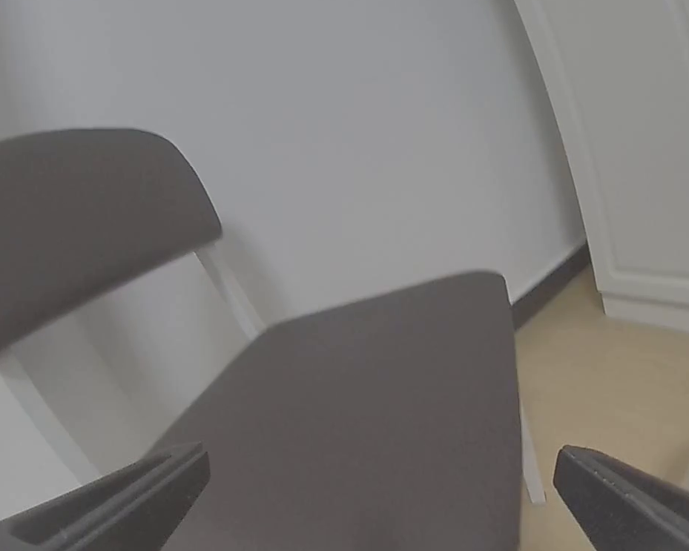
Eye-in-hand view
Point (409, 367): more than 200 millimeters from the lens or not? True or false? True.
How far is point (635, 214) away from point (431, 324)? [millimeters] 662 millimeters.
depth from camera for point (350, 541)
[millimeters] 188 millimeters.
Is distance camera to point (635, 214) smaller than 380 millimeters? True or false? False.
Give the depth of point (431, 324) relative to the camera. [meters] 0.383 meters.
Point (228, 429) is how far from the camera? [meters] 0.351 meters.
